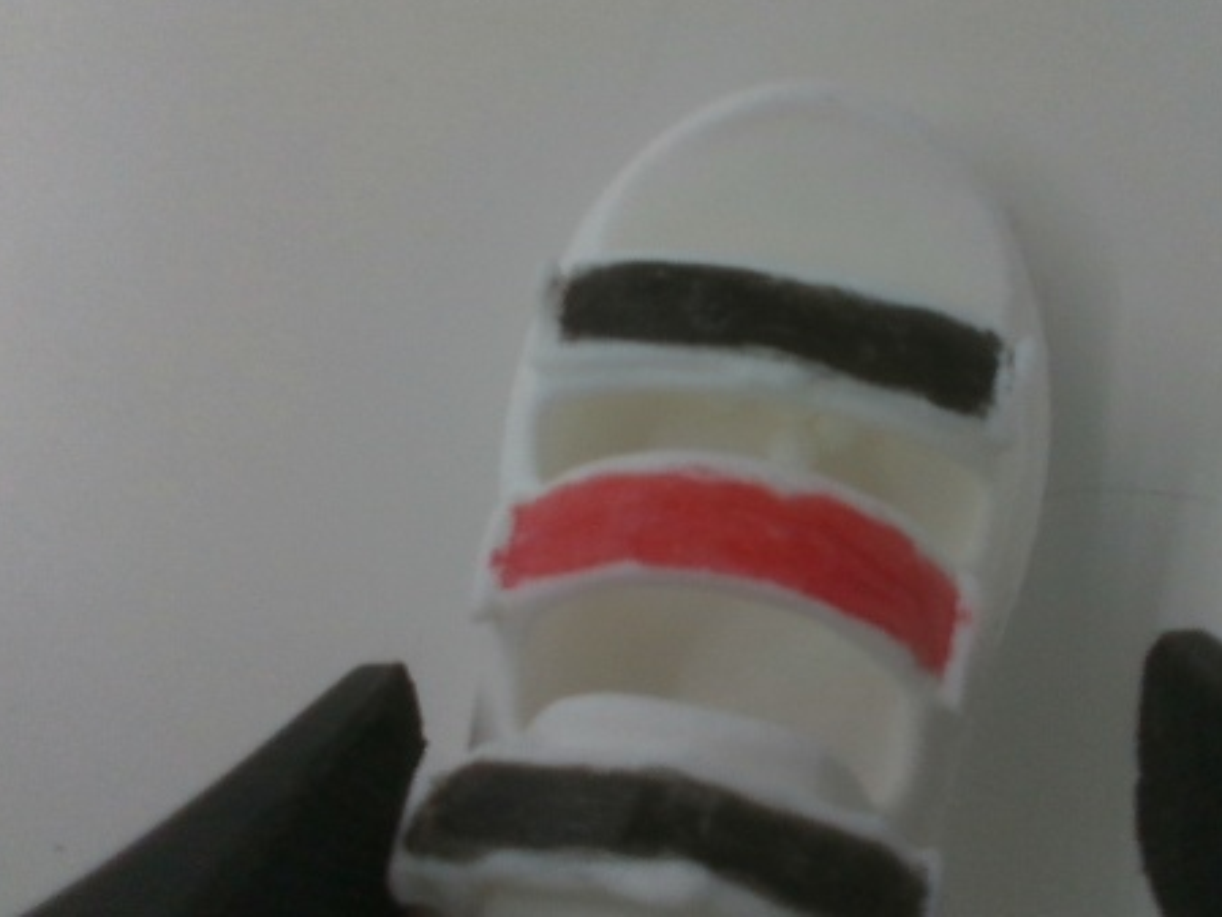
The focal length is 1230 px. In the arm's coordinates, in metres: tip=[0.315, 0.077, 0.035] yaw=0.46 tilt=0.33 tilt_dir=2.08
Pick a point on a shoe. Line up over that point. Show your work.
Shoe: at (768, 507)
Spot straight below the gripper: (795, 749)
Offset right in the image ≈ -0.001 m
Offset up in the image ≈ 0.026 m
Image right, in the arm's axes = (cos(yaw), sin(yaw)) = (cos(0.46), sin(0.46)) = (0.896, 0.444)
Image up, in the arm's axes = (-sin(yaw), cos(yaw)) = (-0.444, 0.896)
Move = offset right · image right + offset up · image up = -0.001 · (0.896, 0.444) + 0.026 · (-0.444, 0.896) = (-0.012, 0.023) m
Goal = tip + move = (0.315, 0.077) + (-0.012, 0.023) = (0.303, 0.100) m
Length of the move = √((-0.012)² + 0.023²) = 0.026 m
Lined up before the move (within 0.02 m)? 0.026 ≥ 0.02, so no
